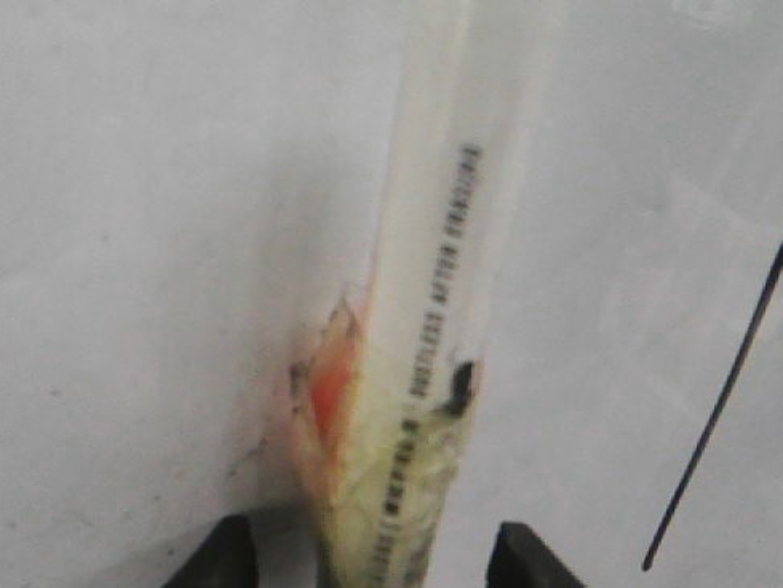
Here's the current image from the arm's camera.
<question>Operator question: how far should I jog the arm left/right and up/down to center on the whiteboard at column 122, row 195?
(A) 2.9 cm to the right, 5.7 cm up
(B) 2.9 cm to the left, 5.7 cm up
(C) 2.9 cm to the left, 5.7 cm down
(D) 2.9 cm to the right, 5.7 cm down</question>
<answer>B</answer>
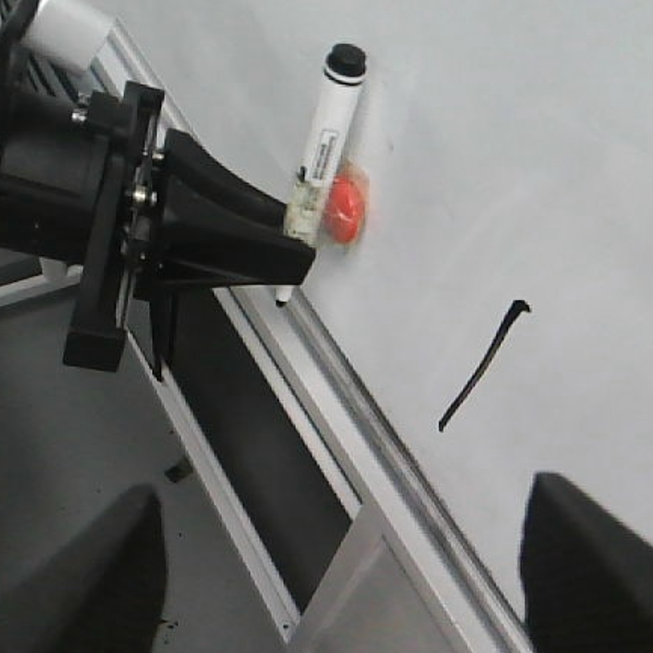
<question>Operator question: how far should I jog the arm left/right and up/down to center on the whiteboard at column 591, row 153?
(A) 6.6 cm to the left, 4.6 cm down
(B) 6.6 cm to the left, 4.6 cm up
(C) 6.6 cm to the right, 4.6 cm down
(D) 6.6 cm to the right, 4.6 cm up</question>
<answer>D</answer>
